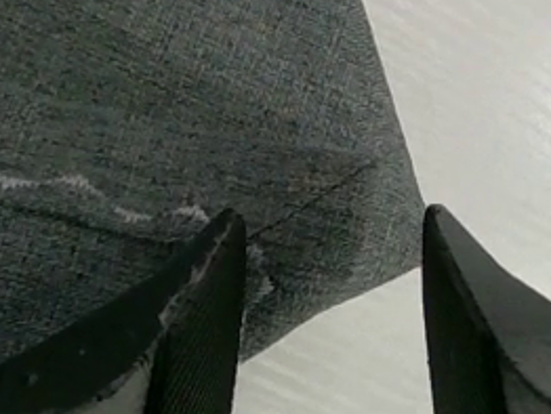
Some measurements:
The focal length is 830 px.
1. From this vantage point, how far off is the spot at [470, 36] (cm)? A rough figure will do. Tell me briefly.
Somewhere near 22 cm.
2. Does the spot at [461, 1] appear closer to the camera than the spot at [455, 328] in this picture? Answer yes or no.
No.
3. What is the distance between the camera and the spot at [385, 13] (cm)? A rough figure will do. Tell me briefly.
Around 20 cm.
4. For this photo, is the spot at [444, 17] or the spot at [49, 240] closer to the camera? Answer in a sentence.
The closer one is the spot at [49, 240].
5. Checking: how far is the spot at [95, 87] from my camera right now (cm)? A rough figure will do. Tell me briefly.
About 16 cm.
